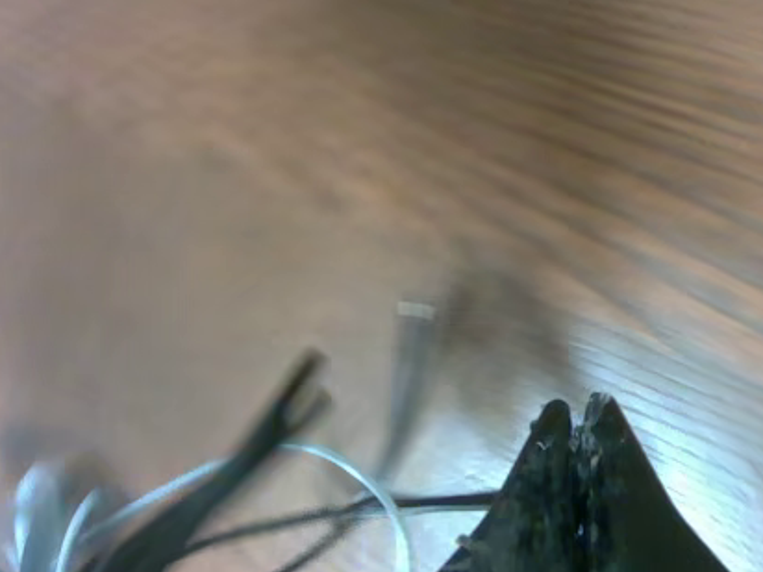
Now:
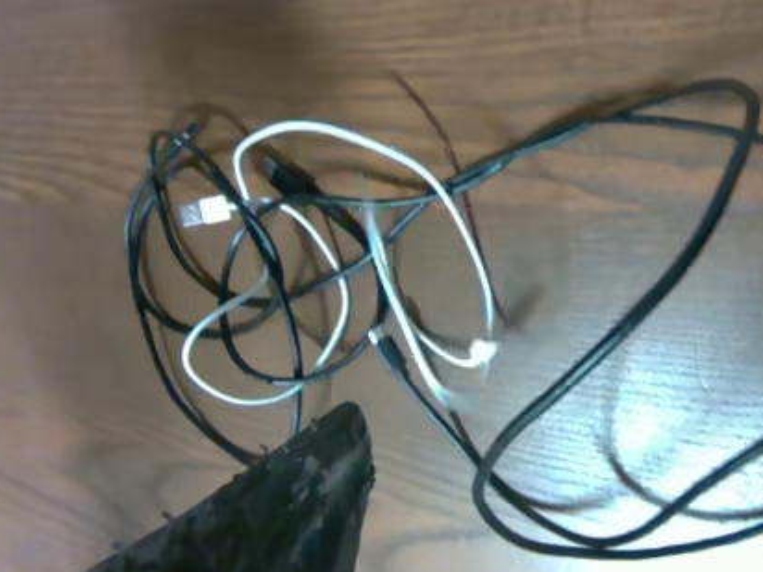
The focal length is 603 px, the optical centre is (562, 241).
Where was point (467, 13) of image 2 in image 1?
out of view
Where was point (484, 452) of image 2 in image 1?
out of view
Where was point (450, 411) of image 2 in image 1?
out of view
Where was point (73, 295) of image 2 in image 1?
[84, 247]
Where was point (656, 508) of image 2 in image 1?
out of view
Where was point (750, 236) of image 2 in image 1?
out of view
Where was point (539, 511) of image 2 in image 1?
out of view
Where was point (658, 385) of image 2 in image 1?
out of view
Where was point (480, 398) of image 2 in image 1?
out of view
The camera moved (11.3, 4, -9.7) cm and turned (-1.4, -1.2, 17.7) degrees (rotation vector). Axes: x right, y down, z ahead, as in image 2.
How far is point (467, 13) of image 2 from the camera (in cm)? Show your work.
In image 1: out of view, so can't triangulate
Depth by eye: about 31.1 cm
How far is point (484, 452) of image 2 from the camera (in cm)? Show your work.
In image 1: out of view, so can't triangulate
Depth by eye: about 32.9 cm
